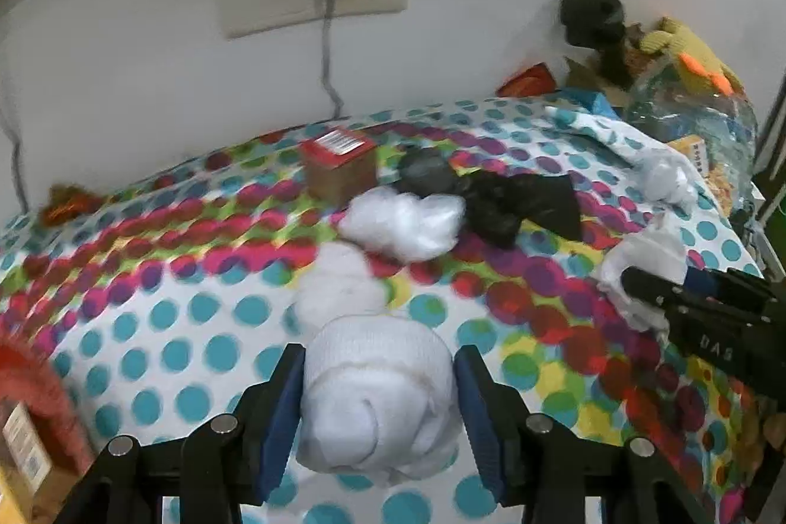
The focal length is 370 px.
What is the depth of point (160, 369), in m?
0.195
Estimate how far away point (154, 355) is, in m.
0.201
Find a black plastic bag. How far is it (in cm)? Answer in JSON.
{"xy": [502, 205], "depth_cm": 24.3}
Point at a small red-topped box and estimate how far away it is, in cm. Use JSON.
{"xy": [338, 167], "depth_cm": 24.9}
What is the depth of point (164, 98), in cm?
27.8
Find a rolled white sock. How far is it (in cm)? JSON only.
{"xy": [377, 398], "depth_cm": 8.6}
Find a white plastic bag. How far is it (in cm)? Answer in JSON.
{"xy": [404, 220], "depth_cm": 22.6}
